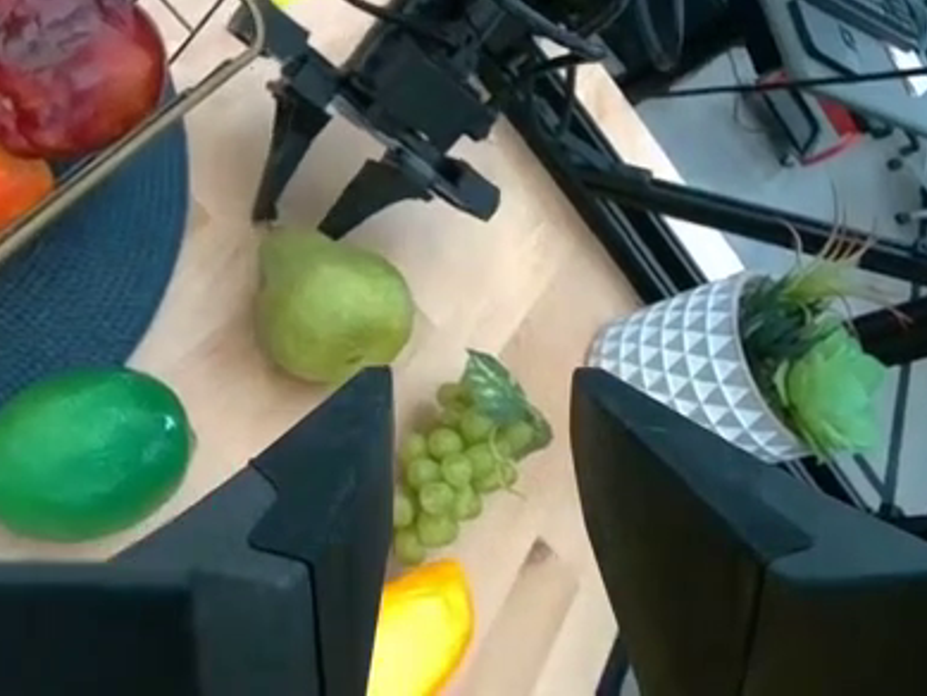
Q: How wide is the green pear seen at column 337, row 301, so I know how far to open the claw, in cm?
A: 8.0 cm.
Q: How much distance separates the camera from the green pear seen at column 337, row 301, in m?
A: 0.374 m.
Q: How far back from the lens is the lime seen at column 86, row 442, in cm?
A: 28.7 cm.
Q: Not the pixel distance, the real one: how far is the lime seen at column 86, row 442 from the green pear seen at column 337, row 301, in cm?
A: 13.2 cm.
